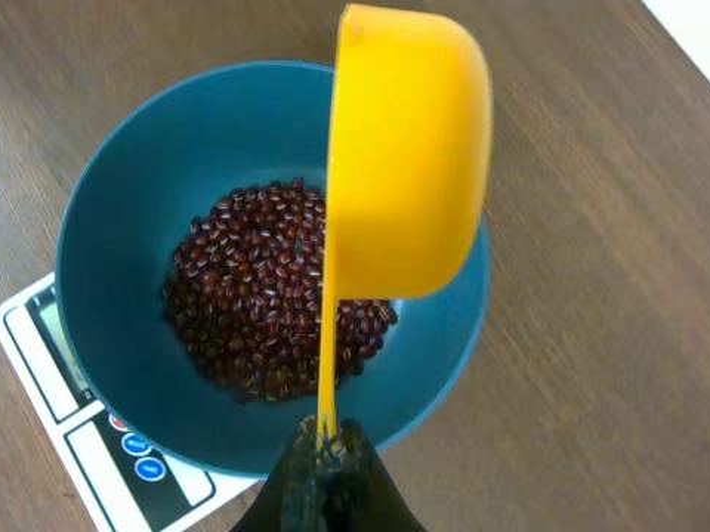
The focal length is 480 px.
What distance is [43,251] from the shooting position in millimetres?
277

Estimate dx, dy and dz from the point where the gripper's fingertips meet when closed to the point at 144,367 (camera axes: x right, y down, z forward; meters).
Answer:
(-0.088, 0.010, 0.110)

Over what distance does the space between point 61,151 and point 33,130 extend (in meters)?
0.023

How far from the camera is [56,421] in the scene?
0.243 metres

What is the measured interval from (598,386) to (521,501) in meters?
0.083

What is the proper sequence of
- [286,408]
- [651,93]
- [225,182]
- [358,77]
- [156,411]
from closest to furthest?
[358,77]
[156,411]
[286,408]
[225,182]
[651,93]

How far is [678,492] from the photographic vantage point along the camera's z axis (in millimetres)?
286

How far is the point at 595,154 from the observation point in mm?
332

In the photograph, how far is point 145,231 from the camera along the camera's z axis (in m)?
0.225

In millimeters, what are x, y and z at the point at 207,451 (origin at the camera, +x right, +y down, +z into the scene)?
(-55, 69, 177)

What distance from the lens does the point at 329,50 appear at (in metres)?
0.328

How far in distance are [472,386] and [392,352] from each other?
0.080m

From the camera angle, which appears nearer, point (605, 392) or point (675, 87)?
point (605, 392)

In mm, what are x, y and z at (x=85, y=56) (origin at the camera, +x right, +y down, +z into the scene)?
(-179, -139, 308)

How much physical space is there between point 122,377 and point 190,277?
0.219 ft

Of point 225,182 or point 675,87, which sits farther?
point 675,87

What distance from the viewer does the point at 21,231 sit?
27.8 centimetres

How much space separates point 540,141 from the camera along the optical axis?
330 mm

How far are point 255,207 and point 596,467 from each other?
246 mm

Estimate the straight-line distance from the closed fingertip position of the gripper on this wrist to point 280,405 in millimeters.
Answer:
143

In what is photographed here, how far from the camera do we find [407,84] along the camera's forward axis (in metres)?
0.092

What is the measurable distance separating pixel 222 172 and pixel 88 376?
0.121 meters

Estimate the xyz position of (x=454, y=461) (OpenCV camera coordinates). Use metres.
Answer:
(0.057, 0.112, 0.276)

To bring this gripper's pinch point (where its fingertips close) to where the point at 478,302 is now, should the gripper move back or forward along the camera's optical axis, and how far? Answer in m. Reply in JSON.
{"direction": "forward", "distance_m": 0.096}

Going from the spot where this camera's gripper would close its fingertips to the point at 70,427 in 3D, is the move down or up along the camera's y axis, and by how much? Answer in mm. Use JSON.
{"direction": "down", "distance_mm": 50}

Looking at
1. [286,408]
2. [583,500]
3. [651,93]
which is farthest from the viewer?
[651,93]

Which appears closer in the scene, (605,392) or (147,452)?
(147,452)
